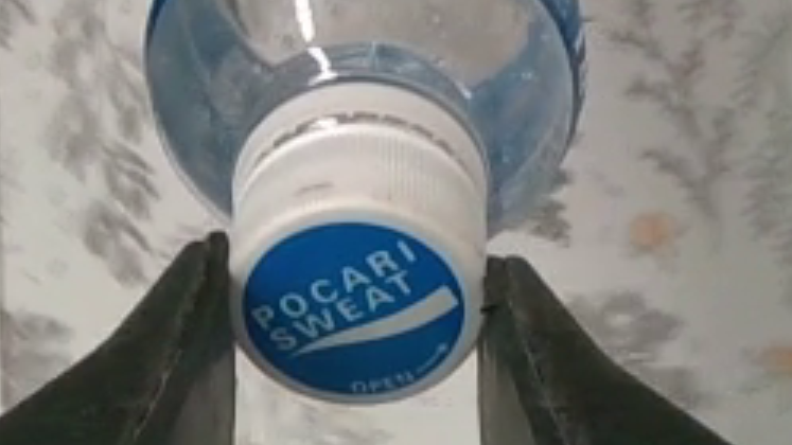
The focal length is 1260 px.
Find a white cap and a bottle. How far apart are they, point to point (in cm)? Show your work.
White cap: pixel (357, 236), depth: about 13.2 cm
Bottle: pixel (364, 14), depth: about 16.1 cm
Gap in the image plane: about 2.6 cm
Depth gap = 16.1 - 13.2 = 2.9 cm
Total distance = sqrt(gap in the image plane^2 + depth gap^2) = sqrt(2.6^2 + 2.9^2) = 3.9 cm
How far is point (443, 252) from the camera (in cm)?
13.4
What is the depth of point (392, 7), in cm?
16.2
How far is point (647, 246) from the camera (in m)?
0.43
